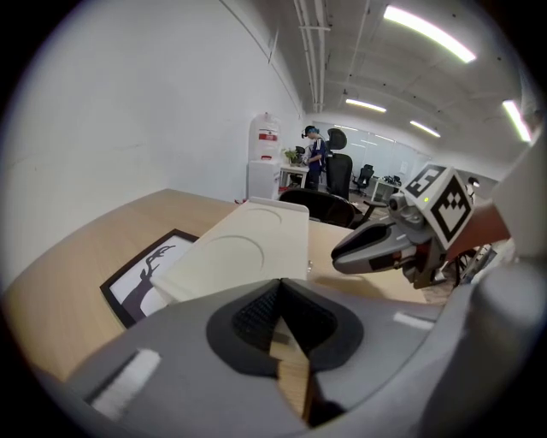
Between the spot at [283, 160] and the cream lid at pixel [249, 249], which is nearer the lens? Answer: cream lid at pixel [249, 249]
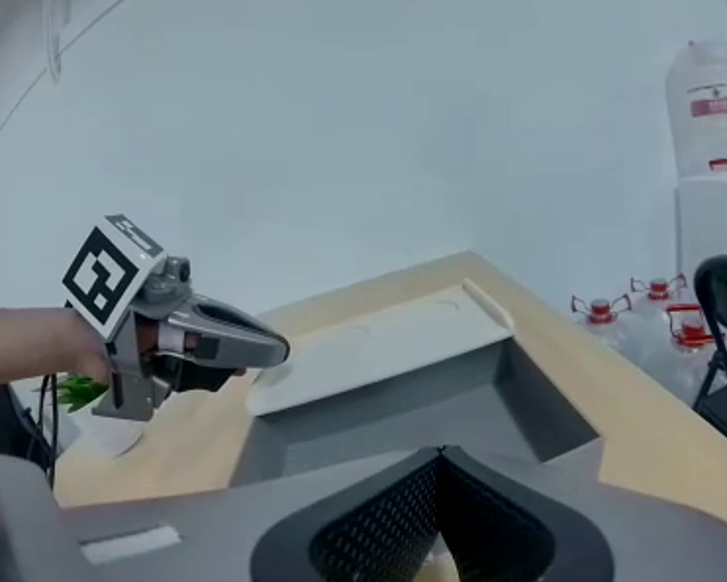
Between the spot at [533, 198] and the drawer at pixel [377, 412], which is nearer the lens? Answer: drawer at pixel [377, 412]
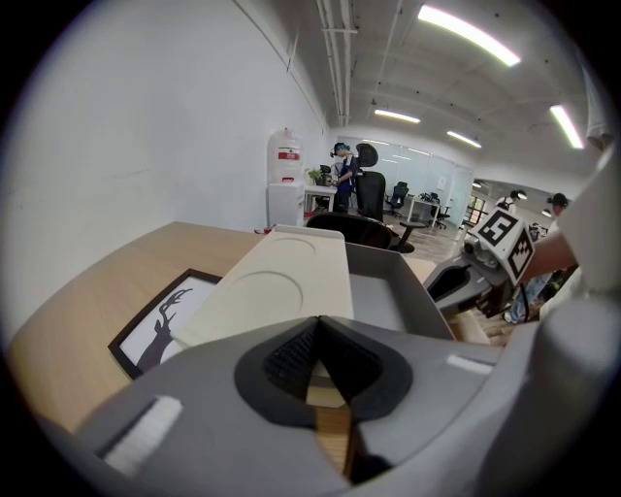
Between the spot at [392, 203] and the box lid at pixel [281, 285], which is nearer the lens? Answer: box lid at pixel [281, 285]
